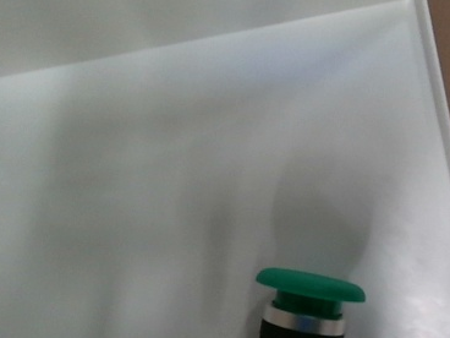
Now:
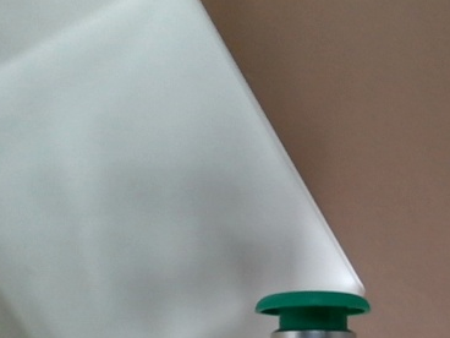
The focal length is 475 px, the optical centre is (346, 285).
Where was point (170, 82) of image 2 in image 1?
[342, 176]
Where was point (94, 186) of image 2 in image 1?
[164, 300]
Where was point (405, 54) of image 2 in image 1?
out of view
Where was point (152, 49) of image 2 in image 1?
[331, 114]
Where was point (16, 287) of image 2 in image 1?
out of view
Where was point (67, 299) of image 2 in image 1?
out of view
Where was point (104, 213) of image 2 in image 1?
out of view
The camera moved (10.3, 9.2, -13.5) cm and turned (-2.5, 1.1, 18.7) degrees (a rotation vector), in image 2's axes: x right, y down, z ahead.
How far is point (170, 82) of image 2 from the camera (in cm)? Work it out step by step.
Same point in image 1: (342, 176)
Lens distortion: small
With the camera's turn undone = (342, 176) rotated by (2.5, -1.1, -18.7) degrees = (294, 163)
Shift in x = 294 − 170 = 124 px
Pixels from centre = 294 − 346 = -52 px
Depth = (focal length × move right − pixels from centre × move ahead) ÷ shift = (475 × 10.3 − (-52) × (-13.5)) ÷ 124 = (4892.5 − 702) ÷ 124 = 4190.5 ÷ 124 = 33.8 cm
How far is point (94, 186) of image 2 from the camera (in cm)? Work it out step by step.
Same point in image 1: (164, 300)
Lens distortion: small
With the camera's turn undone = (164, 300) rotated by (2.5, -1.1, -18.7) degrees = (165, 339)
Shift in y = 339 − 186 = 153 px
Pixels from centre = 339 − 285 = 54 px
Depth = (focal length × move down − pixels from centre × move ahead) ÷ shift = (475 × 9.2 − 54 × (-13.5)) ÷ 153 = (4370 − (-729)) ÷ 153 = 5099 ÷ 153 = 33.3 cm
